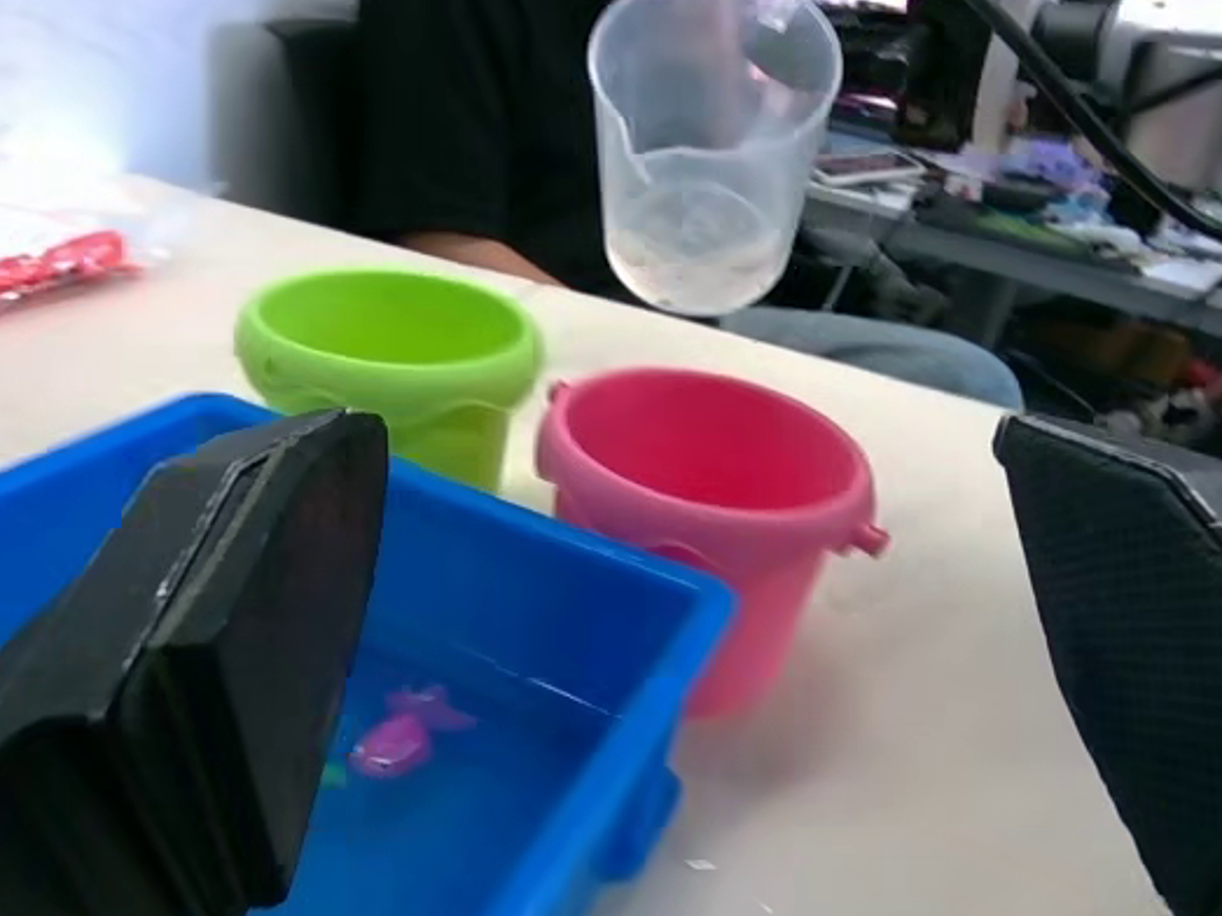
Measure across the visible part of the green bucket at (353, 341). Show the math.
Physical size ≈ 10.7 cm
Endpoints: (249, 304), (519, 402)
Apparent size = √((519 − 249)² + (402 − 304)²) = 287 px
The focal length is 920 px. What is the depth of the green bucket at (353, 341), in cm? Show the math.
Depth = focal length × physical size ÷ apparent size = 920 × 10.7 ÷ 287 = 34.3 cm
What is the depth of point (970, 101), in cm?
34.1
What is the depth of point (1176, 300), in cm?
100.4
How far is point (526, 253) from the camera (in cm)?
95.1
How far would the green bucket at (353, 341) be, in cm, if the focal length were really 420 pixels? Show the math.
Depth = focal length × physical size ÷ apparent size = 420 × 10.7 ÷ 287 = 15.7 cm
